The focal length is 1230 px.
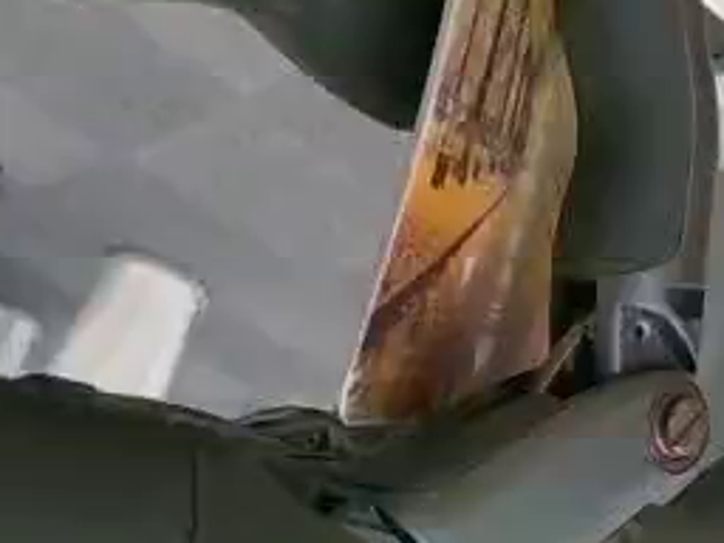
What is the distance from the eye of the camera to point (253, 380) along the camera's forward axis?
140.34 inches

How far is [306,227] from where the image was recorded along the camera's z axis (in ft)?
8.051

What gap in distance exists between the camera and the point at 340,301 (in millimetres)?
2764

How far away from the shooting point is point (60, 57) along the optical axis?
84.58 inches

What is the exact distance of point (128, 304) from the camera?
2937mm
